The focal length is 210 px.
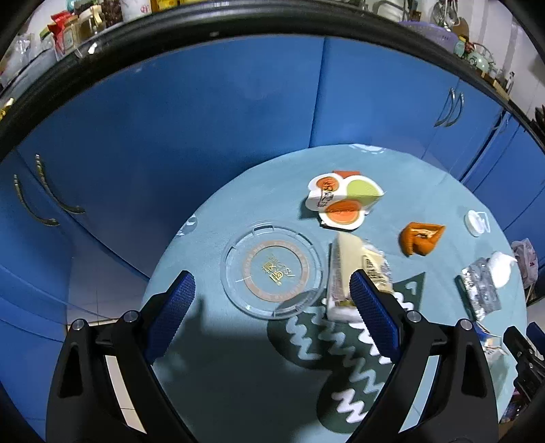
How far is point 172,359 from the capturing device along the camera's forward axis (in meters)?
0.130

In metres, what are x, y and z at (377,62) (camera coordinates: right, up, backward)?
(0.135, 0.202, -0.187)

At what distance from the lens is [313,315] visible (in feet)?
0.509

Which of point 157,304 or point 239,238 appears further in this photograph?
point 239,238

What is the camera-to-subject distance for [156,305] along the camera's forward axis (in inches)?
3.06

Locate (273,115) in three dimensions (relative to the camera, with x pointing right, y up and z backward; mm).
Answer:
(2, 119, -220)

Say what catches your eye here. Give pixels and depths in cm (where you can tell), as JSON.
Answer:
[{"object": "clear plastic lid", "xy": [273, 273]}, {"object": "cream wrapper", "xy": [353, 266]}, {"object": "orange wrapper", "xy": [422, 239], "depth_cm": 17.8}]

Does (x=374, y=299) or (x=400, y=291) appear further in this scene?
(x=400, y=291)

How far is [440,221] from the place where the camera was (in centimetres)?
20.5

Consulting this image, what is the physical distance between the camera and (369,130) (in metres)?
0.292

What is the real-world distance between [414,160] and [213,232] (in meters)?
0.311

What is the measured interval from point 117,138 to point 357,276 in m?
0.238

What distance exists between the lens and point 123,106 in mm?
137

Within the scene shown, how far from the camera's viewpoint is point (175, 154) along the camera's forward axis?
21.0 cm

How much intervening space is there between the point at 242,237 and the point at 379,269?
0.409ft

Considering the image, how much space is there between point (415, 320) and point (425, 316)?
5.15 inches

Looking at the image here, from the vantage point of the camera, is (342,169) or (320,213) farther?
(342,169)

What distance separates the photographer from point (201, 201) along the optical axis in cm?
28.6
